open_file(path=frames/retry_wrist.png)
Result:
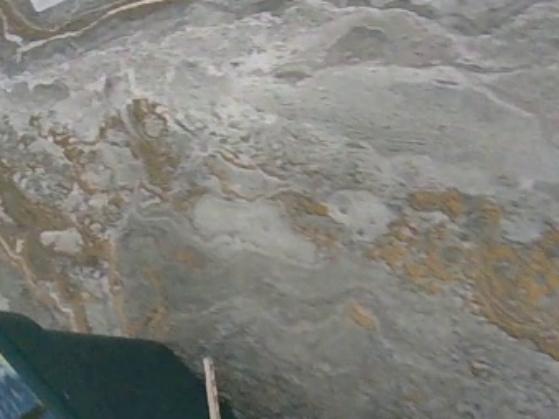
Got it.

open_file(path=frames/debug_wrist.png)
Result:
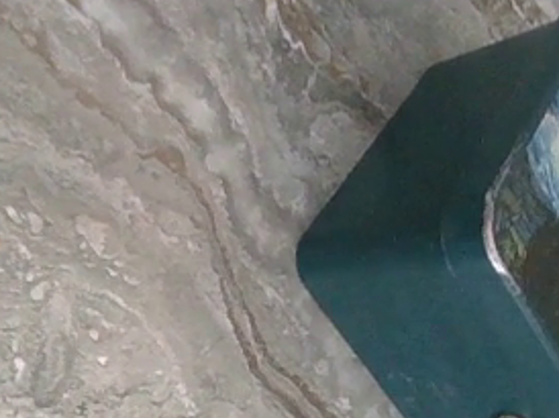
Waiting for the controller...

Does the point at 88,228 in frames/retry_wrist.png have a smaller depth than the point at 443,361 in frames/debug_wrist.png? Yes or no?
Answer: yes
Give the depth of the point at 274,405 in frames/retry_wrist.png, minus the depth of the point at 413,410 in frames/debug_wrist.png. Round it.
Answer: -10 cm
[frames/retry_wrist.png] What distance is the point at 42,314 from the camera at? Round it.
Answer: 20 cm
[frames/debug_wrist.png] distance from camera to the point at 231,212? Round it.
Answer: 24 cm
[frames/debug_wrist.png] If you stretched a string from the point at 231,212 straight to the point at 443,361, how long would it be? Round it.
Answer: 8 cm
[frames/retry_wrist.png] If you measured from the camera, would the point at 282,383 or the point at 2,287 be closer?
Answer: the point at 282,383
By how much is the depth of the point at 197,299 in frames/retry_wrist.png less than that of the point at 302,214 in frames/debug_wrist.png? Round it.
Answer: 8 cm
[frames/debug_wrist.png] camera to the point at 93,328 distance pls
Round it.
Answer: 20 cm
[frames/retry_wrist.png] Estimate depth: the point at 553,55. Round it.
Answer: 17 cm
